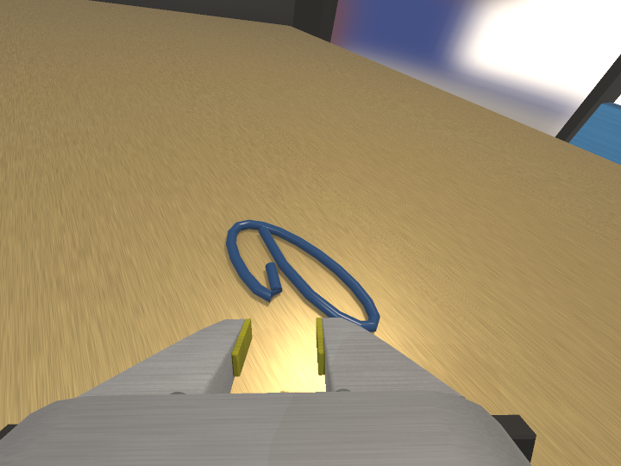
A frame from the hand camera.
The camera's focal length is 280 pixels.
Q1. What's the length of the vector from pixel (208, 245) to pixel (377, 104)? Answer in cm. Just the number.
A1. 43.4

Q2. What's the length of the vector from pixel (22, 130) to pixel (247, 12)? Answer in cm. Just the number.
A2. 99.1

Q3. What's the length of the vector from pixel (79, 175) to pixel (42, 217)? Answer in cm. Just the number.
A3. 5.0

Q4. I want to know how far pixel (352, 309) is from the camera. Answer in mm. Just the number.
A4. 168

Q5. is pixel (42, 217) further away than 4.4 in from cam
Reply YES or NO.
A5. YES

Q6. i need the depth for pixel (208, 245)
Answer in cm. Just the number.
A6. 18.5

